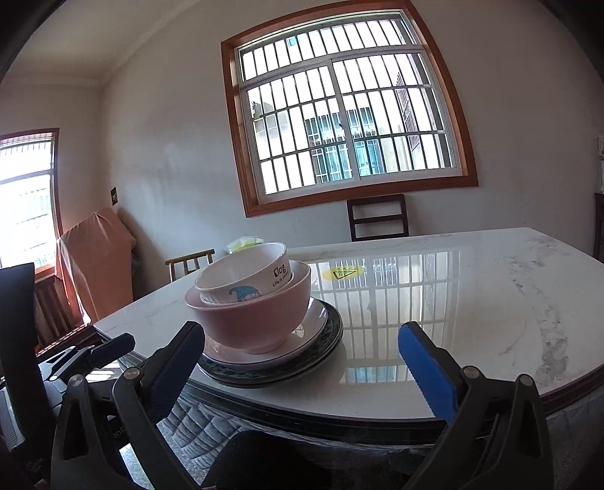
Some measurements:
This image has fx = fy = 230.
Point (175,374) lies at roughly 7 cm from the camera.
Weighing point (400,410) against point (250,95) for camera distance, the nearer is point (400,410).
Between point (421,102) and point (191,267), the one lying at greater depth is point (191,267).
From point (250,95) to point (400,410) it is 197 cm.
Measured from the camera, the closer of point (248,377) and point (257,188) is point (248,377).
